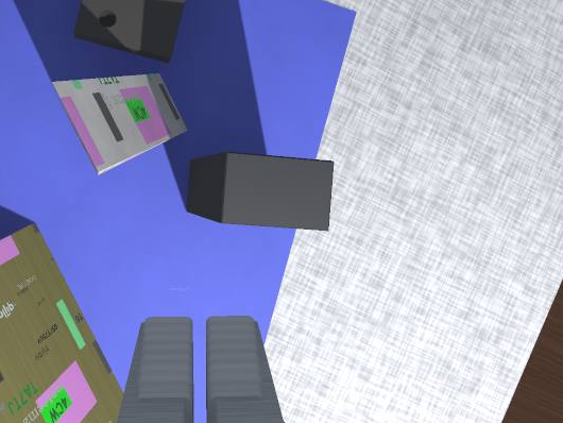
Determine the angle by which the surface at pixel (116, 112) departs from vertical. 22 degrees
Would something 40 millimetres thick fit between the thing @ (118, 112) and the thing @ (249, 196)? nope
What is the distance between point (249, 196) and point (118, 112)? 83 millimetres
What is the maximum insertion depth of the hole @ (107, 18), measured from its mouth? 12 millimetres
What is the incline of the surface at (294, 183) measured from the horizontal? 0 degrees
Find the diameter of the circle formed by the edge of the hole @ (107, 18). 11 millimetres
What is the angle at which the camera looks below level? 75 degrees
